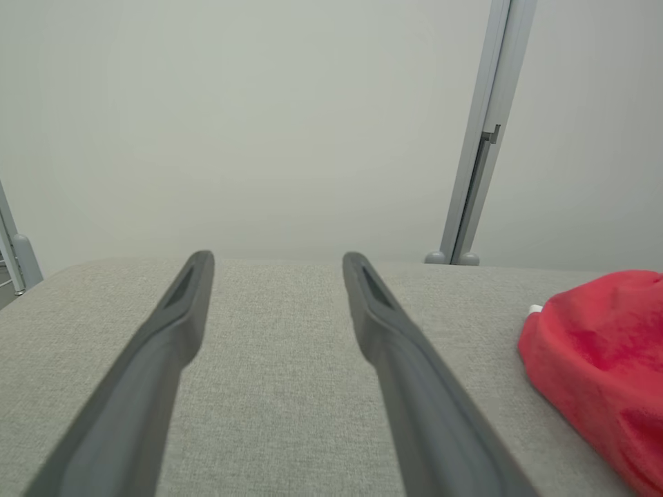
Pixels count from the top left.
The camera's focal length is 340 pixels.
<question>Which is the more distant of the spot at pixel (197, 243) and the spot at pixel (541, 92)? Use a full sentence.</question>
<answer>Comparing the spot at pixel (197, 243) with the spot at pixel (541, 92), the object at greater depth is the spot at pixel (197, 243).</answer>
<question>How far off is the spot at pixel (311, 178) from whoever took this picture? Use a full sentence.</question>
<answer>The spot at pixel (311, 178) appears at a camera distance of 67.1 cm.</answer>
<question>Compute the depth of the spot at pixel (237, 157) in camera coordinates. Use a full sentence.</question>
<answer>The image puts the spot at pixel (237, 157) at a depth of 64.6 cm.</answer>
<question>Could you tell me how far apart the spot at pixel (206, 210) and the spot at pixel (197, 243) really are? Use a full sentence.</question>
<answer>The spot at pixel (206, 210) and the spot at pixel (197, 243) are 8.3 cm apart.</answer>
